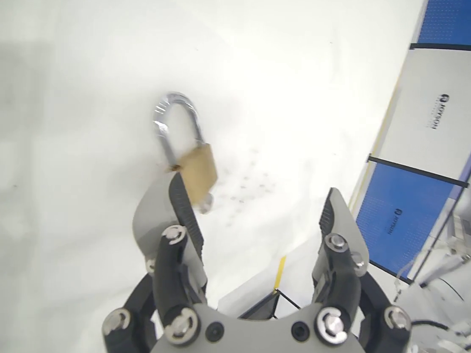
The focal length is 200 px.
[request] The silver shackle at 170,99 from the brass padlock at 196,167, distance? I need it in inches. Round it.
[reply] The distance is about 2 in.
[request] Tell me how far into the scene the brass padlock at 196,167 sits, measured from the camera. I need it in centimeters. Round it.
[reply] About 16 cm from the camera.
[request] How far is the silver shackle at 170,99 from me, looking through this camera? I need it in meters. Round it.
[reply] 0.13 m or so.
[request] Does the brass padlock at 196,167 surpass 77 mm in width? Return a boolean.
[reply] false
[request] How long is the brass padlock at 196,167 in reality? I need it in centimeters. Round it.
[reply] Looks like 10 cm.
